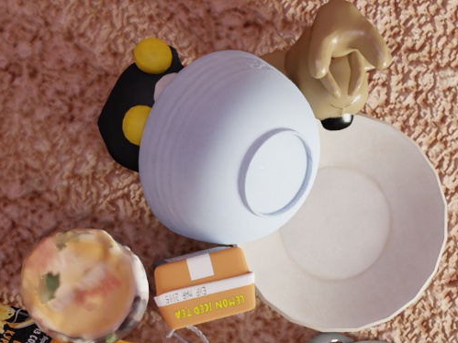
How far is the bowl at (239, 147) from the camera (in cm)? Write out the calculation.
Endpoints: (228, 50), (228, 244)
Real size ≈ 14.6 cm
Size in the image = 244 - 50 = 194 px
Focal length ≈ 840 px
Depth = focal length * real size / size in the image = 840 * 14.6 / 194 = 63.2 cm
